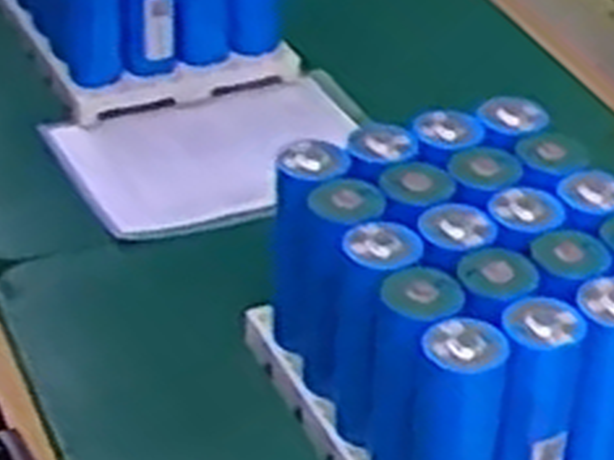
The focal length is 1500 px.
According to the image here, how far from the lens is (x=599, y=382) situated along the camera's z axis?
73.0 cm

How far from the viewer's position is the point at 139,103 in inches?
45.74

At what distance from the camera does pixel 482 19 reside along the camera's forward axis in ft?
4.32

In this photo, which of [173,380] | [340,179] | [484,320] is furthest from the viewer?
[173,380]

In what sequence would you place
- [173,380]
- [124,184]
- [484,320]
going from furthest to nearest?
[124,184] > [173,380] > [484,320]

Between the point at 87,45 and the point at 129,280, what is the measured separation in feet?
0.80

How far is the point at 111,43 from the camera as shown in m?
1.15

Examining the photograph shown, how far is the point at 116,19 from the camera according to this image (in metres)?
1.14

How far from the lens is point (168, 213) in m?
1.03

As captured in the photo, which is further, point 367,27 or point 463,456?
point 367,27

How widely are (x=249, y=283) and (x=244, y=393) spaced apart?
0.10 metres

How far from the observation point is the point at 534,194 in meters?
0.80

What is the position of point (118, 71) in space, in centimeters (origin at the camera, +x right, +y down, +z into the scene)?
(-14.4, -12.1, 116.8)

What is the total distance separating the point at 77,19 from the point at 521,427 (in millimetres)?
576

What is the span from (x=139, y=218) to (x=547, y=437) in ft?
1.30

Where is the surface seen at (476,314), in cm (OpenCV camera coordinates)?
(8.1, 4.0, 71.0)

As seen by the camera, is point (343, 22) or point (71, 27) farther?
point (343, 22)

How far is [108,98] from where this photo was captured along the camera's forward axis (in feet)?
3.79

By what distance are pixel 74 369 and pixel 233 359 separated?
9.6 centimetres

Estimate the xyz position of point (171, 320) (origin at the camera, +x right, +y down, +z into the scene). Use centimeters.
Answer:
(-8.5, 5.7, 94.4)

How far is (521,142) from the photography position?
2.779ft

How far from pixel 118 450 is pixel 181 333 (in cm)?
10.4
